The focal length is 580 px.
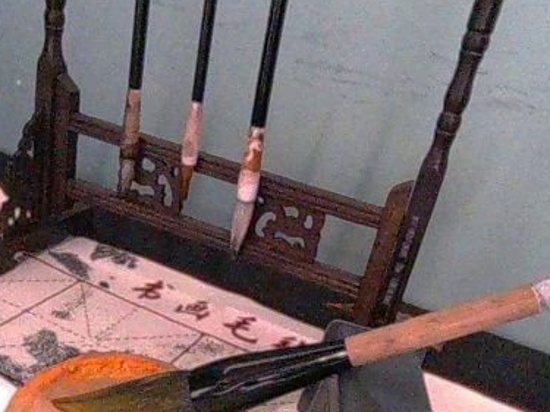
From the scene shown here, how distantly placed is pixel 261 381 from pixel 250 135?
147 mm

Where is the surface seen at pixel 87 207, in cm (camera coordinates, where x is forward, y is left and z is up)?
(45.0, 14.6, -0.2)

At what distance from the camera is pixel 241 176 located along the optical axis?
33.7 centimetres

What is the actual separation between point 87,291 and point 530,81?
32.7 centimetres

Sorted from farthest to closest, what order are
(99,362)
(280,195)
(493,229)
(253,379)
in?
(493,229), (280,195), (99,362), (253,379)

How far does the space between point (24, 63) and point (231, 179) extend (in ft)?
1.041

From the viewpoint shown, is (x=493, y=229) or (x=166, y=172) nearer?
(x=166, y=172)

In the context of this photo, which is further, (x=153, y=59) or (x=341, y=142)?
(x=153, y=59)

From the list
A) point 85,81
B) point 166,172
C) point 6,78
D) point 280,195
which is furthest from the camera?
point 6,78

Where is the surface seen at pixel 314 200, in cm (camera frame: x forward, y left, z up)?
(33.9, -2.3, 0.3)

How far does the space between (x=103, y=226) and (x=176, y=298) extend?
11.8 centimetres

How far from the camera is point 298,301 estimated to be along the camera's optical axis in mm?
419

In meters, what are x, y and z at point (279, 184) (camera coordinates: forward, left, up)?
(0.344, -0.003, 0.012)

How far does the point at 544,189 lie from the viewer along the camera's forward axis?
0.399 m

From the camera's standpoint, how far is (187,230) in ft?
1.225

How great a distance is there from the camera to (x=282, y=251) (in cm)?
35.8

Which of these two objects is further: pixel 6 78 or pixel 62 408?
pixel 6 78

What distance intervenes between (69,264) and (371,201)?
0.232 metres

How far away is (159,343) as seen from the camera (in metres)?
0.349

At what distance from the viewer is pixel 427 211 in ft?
1.029

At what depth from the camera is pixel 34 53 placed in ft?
1.801

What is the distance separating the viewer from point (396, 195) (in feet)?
1.044
